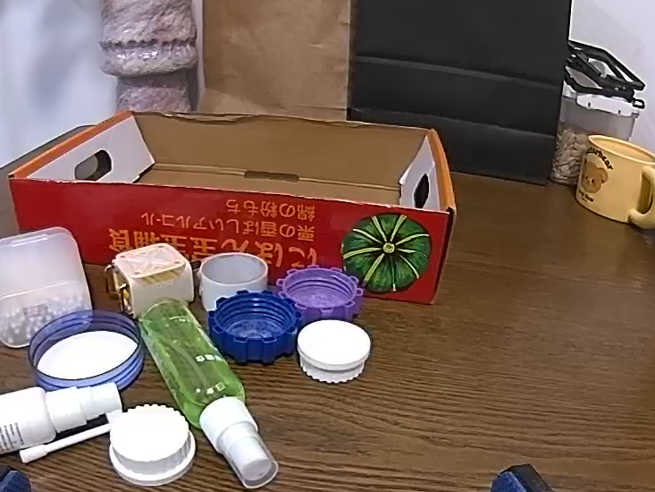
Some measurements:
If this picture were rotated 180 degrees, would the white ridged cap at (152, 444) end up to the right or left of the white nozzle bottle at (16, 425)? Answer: left
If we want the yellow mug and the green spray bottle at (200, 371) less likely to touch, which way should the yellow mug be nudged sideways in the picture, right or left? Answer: right
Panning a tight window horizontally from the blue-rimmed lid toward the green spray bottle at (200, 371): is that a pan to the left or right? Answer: right
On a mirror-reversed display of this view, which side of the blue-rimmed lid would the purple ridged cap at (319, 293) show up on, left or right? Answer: left
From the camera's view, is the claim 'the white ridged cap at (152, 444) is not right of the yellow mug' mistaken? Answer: no
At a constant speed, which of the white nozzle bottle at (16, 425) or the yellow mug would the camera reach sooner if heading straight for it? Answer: the white nozzle bottle
